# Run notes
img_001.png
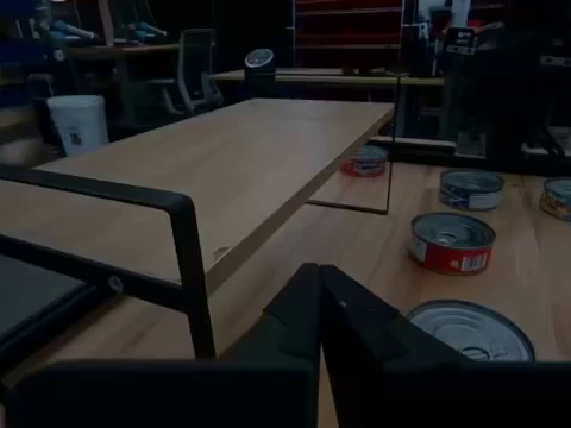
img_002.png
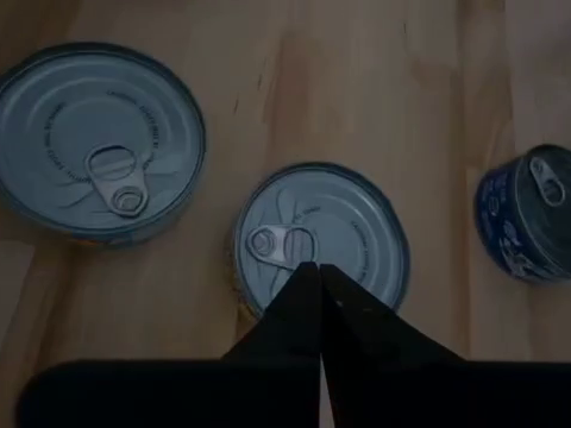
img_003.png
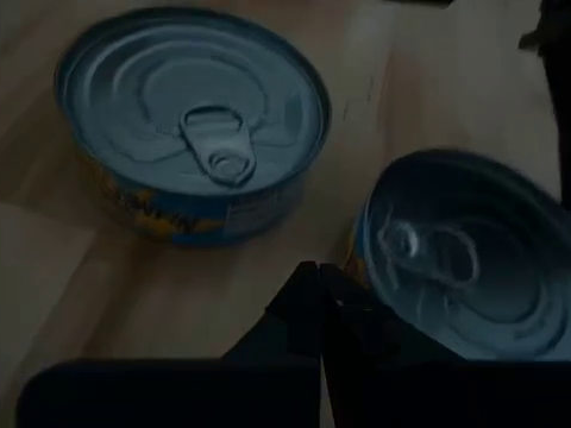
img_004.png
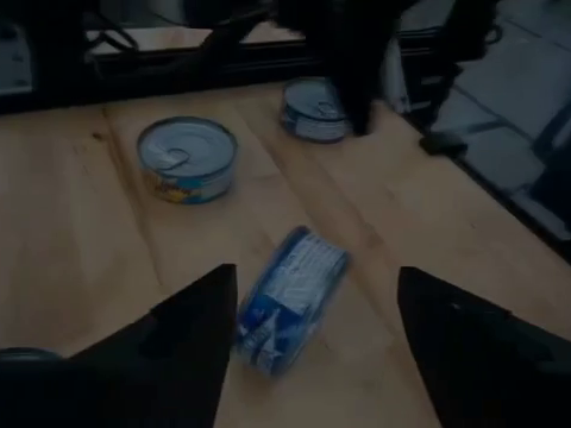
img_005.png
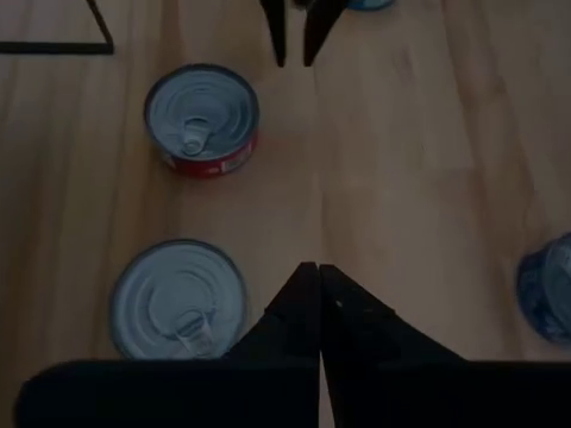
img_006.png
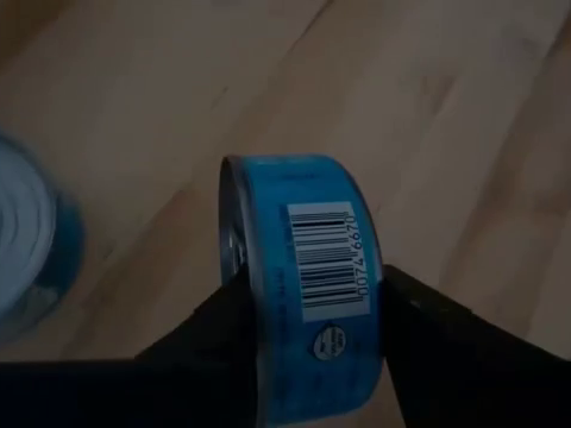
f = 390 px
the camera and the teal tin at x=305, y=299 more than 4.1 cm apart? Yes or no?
yes

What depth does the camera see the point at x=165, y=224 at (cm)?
around 18.6 cm

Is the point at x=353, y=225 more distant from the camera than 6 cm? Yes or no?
yes

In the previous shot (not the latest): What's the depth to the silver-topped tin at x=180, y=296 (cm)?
around 24.1 cm

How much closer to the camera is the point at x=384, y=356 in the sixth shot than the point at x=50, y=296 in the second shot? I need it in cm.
6.9 cm

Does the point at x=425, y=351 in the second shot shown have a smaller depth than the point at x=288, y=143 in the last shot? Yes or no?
yes

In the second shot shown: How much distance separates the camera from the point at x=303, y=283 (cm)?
around 9.0 cm

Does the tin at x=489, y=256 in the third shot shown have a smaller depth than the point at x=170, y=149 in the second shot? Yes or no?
yes

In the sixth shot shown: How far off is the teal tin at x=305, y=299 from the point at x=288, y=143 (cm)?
around 13.5 cm

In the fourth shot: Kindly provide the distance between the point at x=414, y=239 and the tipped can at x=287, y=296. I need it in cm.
around 18.5 cm

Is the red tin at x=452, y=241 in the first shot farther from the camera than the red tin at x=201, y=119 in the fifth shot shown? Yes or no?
yes

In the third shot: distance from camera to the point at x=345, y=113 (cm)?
around 18.3 cm

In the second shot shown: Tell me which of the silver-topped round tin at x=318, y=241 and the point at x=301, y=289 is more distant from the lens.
the silver-topped round tin at x=318, y=241

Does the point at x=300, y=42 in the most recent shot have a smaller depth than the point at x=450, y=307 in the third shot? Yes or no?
no

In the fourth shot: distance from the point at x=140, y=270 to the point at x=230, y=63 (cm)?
around 30.8 cm

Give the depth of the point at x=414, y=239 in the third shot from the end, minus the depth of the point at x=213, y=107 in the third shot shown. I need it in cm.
21.6 cm

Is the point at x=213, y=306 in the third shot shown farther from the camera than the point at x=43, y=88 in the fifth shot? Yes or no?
no

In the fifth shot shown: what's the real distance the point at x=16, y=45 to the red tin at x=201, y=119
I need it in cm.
around 19.1 cm

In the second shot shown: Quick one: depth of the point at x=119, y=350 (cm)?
around 16.3 cm

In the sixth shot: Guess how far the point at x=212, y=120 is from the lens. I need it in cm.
around 20.7 cm

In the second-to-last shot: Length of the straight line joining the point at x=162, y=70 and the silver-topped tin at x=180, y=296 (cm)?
around 20.6 cm

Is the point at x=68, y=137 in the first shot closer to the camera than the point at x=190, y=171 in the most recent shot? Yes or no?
no

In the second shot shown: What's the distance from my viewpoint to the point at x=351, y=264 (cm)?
around 17.4 cm

